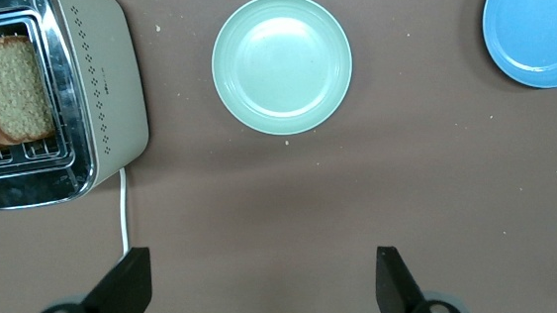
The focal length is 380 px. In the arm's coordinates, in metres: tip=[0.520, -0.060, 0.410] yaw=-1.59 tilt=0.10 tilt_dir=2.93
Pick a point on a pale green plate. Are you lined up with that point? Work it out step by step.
Pale green plate: pixel (281, 62)
Going straight down, the gripper lands at: (288, 99)
Gap right in the picture ≈ -0.009 m
Gap up in the picture ≈ 0.054 m
Picture right, in the arm's axes = (cos(yaw), sin(yaw)) = (cos(-1.59), sin(-1.59)) = (-0.019, -1.000)
Picture up, in the arm's axes = (-sin(yaw), cos(yaw)) = (1.000, -0.019)
Move = gap right × picture right + gap up × picture up = -0.009 × (-0.019, -1.000) + 0.054 × (1.000, -0.019) = (0.054, 0.008) m
Target = tip + move = (0.520, -0.060) + (0.054, 0.008) = (0.574, -0.052) m
Length of the move = √(0.054² + 0.008²) = 0.055 m
Lined up (within 0.02 m)? 0.055 ≥ 0.02, so no
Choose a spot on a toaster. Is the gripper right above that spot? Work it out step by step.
Toaster: pixel (104, 86)
Going straight down, the gripper lands at: (288, 99)
Gap right in the picture ≈ -0.212 m
Gap up in the picture ≈ 0.039 m
Picture right, in the arm's axes = (cos(yaw), sin(yaw)) = (cos(-1.59), sin(-1.59)) = (-0.019, -1.000)
Picture up, in the arm's axes = (-sin(yaw), cos(yaw)) = (1.000, -0.019)
Move = gap right × picture right + gap up × picture up = -0.212 × (-0.019, -1.000) + 0.039 × (1.000, -0.019) = (0.043, 0.211) m
Target = tip + move = (0.520, -0.060) + (0.043, 0.211) = (0.563, 0.151) m
Length of the move = √(0.043² + 0.211²) = 0.215 m
Lined up (within 0.02 m)? 0.215 ≥ 0.02, so no
